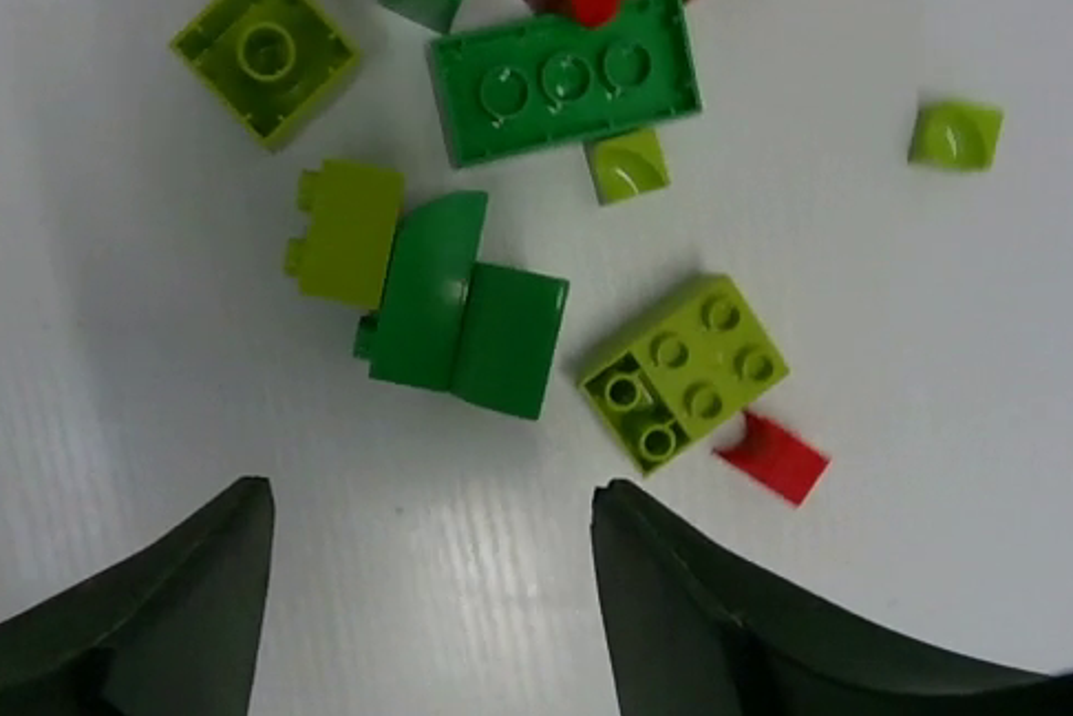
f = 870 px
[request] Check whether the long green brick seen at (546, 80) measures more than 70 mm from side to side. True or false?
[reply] false
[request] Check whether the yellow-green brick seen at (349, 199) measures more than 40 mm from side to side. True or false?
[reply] false
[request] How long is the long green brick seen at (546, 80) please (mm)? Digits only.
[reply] 65
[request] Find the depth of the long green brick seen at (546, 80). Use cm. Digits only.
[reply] 21.6
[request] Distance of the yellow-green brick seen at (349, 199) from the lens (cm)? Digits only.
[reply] 19.6
